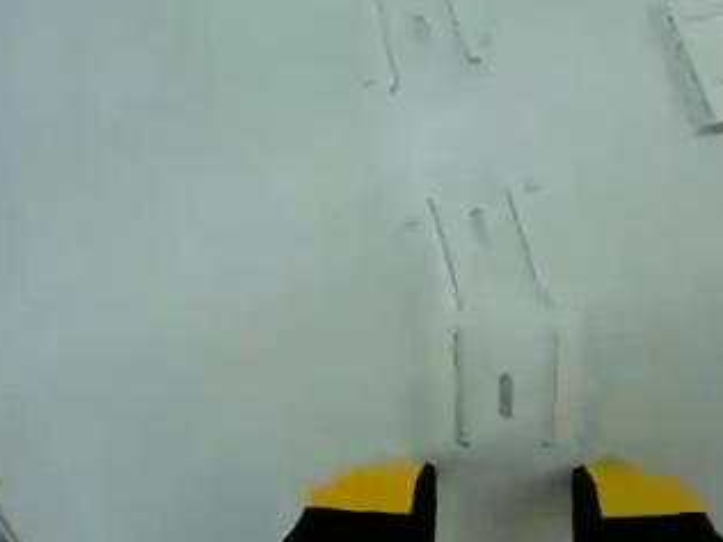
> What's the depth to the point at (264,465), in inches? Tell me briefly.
The camera is separated from the point at (264,465) by 7.0 in.
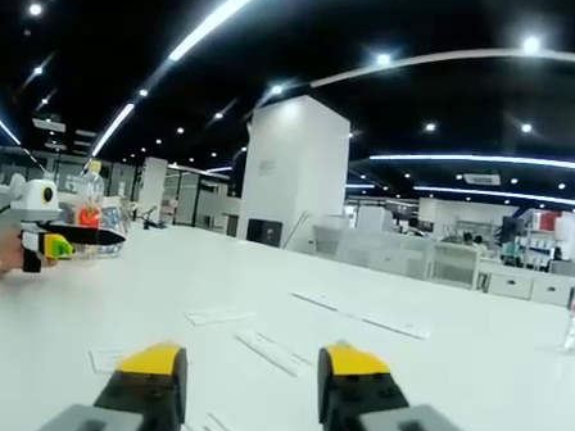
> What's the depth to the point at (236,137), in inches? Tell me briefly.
The camera is separated from the point at (236,137) by 199.0 in.
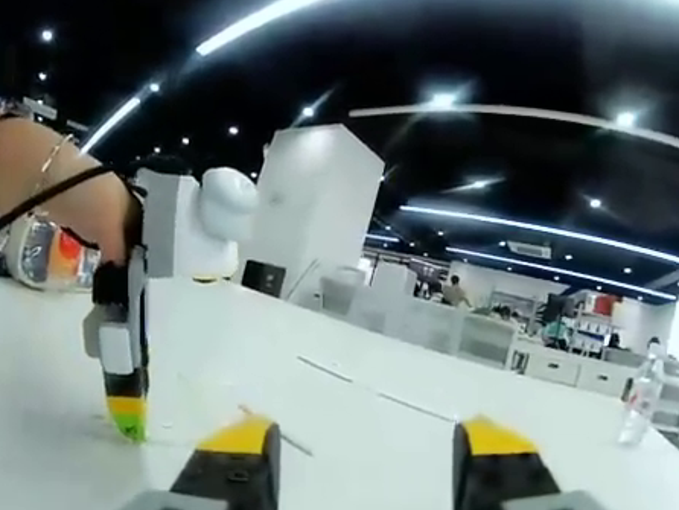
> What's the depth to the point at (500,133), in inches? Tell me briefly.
The camera is separated from the point at (500,133) by 117.1 in.
